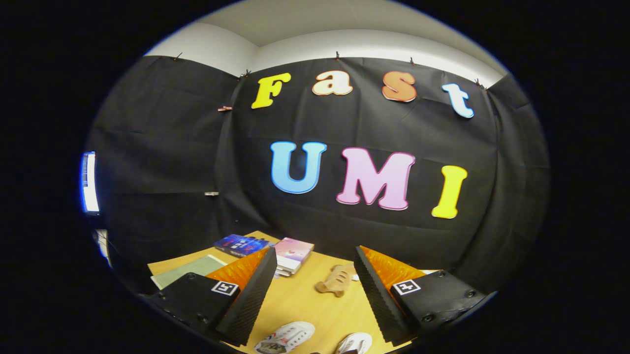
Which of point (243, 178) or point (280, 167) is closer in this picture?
point (280, 167)

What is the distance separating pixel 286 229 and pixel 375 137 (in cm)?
77.2

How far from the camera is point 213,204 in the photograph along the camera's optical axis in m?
1.01

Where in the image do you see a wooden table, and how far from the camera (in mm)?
(304,300), 423 mm

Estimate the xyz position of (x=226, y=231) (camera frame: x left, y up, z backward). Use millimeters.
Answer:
(711, -421, -1035)

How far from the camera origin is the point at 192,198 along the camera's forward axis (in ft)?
2.79

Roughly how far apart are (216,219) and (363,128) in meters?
1.21

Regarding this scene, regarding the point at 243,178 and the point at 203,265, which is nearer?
the point at 203,265

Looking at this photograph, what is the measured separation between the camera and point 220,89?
0.92 meters

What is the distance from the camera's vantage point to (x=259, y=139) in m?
0.95

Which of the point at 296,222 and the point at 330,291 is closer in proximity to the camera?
the point at 330,291

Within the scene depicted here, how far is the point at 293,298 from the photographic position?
425mm

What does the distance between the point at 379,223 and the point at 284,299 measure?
0.58 m

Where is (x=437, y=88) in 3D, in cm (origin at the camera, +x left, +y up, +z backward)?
(-65.9, 61.2, -55.3)

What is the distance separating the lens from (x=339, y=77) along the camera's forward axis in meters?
0.74

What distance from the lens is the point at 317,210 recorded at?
0.85 metres

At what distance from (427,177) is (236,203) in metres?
1.21

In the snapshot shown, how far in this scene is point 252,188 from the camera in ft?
3.29
